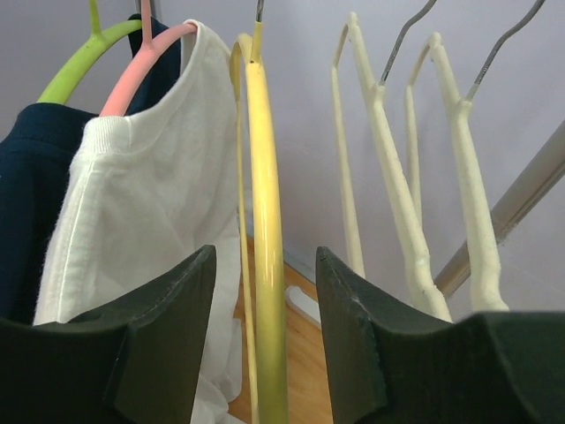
More than 40 cm between the camera and the white t-shirt at (151, 203)?
Answer: no
How do pixel (424, 24) and pixel (564, 154) compare, which is closer to the camera?
Answer: pixel (564, 154)
Is it pixel (285, 152) or pixel (123, 291) that's farther from the camera?
Answer: pixel (285, 152)
What distance separates pixel (141, 360) from the camera?
Answer: approx. 6.8 cm
Who's farther from the camera here, pixel (381, 256) or pixel (40, 252)?
Answer: pixel (381, 256)
